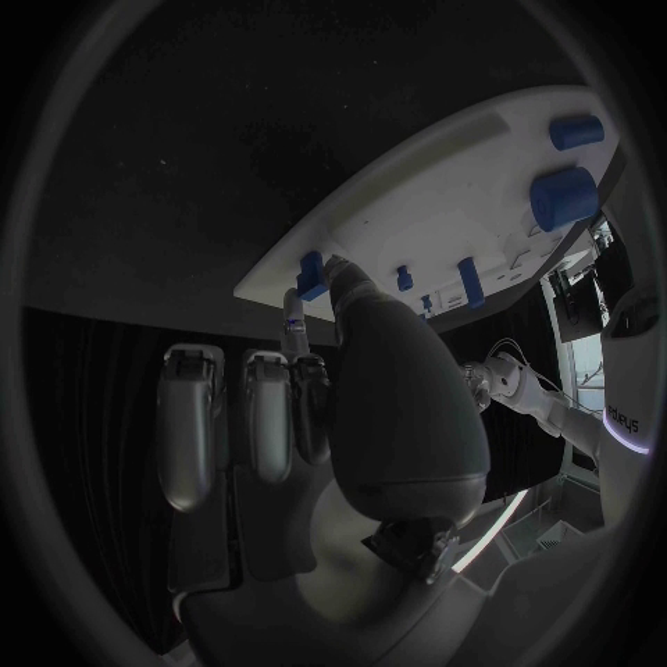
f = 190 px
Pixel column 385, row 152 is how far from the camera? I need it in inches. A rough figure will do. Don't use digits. Three inches.
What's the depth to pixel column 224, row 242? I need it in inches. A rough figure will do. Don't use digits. Five inches.
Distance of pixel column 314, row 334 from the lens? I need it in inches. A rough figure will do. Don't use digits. Fourteen inches.
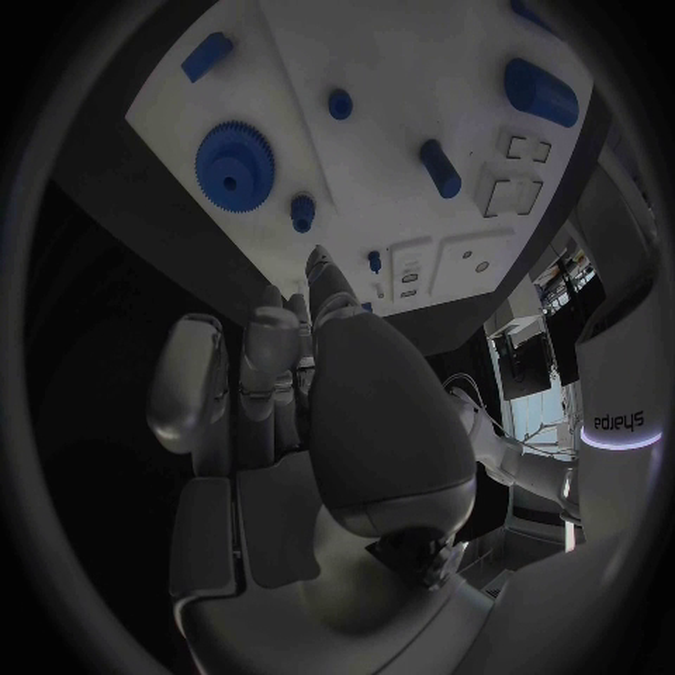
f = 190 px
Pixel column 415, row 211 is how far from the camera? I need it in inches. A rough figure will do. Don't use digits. Seven inches.
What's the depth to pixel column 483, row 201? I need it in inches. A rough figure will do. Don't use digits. Five inches.
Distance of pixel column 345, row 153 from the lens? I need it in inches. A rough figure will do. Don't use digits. Four inches.
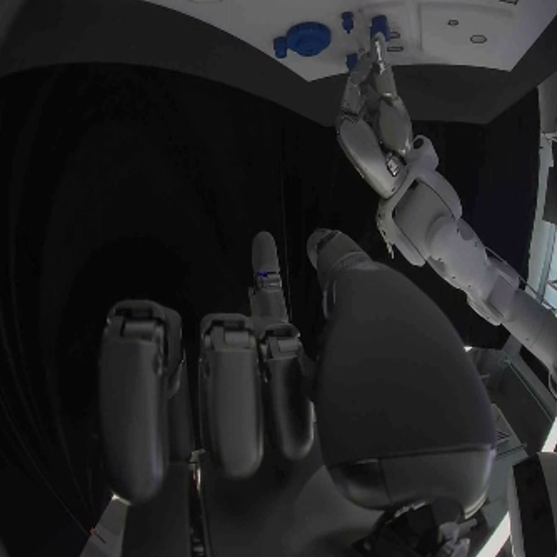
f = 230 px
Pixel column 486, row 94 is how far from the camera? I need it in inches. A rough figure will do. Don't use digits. Eleven inches.
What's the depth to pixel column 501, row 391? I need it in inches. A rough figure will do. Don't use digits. Seventy-five inches.
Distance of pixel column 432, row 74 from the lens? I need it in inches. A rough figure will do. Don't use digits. Twelve inches.
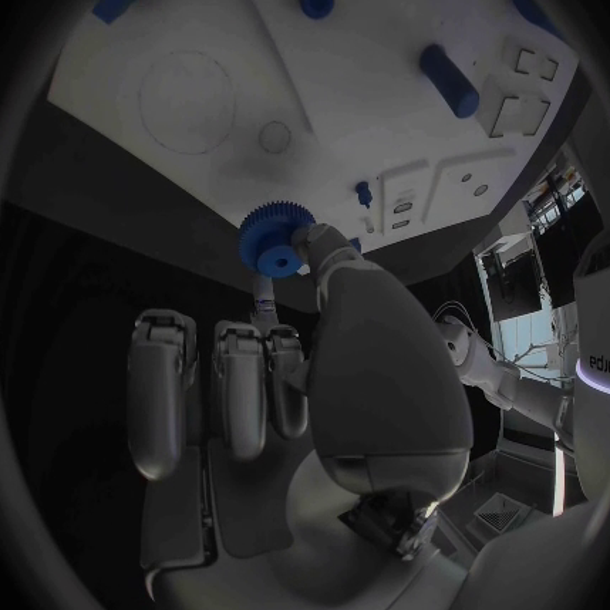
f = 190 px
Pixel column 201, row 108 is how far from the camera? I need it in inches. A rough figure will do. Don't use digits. Three inches.
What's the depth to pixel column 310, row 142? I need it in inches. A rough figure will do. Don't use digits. Five inches.
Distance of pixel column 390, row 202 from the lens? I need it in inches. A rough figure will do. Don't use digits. Eight inches.
